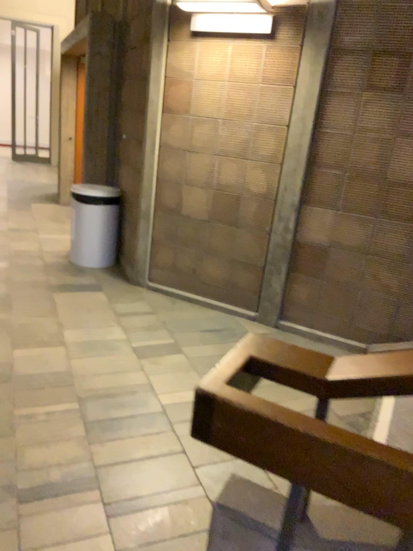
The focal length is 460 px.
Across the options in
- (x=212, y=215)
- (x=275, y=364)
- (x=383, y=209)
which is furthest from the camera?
(x=212, y=215)

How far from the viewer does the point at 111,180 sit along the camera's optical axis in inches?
187

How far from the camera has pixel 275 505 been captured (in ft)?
3.86

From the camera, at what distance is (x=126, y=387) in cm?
253

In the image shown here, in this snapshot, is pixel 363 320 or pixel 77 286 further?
pixel 77 286

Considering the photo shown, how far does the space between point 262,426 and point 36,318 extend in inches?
106

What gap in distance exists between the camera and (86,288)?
3.86m

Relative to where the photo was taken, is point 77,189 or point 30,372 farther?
point 77,189

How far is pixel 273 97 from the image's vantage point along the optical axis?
3.17 m

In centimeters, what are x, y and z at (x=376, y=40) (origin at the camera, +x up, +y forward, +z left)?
(139, 281, -104)

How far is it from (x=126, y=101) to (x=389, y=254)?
2836 mm

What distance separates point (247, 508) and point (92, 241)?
135 inches

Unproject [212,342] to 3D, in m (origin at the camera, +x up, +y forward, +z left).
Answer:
(-0.50, 3.17, -0.05)

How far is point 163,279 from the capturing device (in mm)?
3922

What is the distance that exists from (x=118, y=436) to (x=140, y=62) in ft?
10.4

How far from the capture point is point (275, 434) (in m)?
0.82

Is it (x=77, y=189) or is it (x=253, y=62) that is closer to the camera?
(x=253, y=62)

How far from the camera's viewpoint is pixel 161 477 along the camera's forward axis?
1908mm

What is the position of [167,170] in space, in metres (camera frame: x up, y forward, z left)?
(0.79, 3.67, 0.30)

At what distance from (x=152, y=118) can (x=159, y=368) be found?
6.42ft

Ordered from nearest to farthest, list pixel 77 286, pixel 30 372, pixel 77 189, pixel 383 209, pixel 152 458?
pixel 152 458
pixel 30 372
pixel 383 209
pixel 77 286
pixel 77 189

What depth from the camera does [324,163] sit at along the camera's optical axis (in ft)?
10.2

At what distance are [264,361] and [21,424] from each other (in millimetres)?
1565
